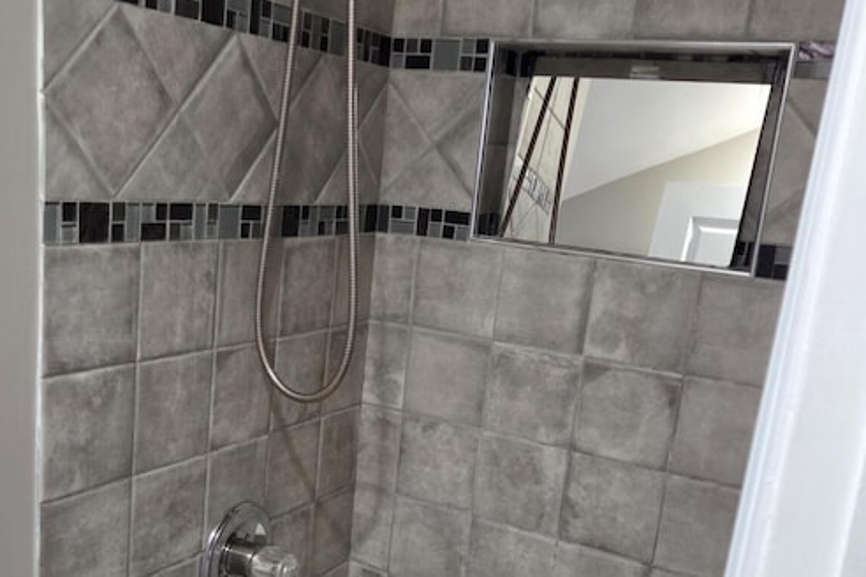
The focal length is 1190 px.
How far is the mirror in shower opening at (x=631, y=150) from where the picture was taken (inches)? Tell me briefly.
The mirror in shower opening at (x=631, y=150) sits 66.0 inches from the camera.
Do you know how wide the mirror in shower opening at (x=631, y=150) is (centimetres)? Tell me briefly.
Width-wise, the mirror in shower opening at (x=631, y=150) comes in at 41.0 centimetres.
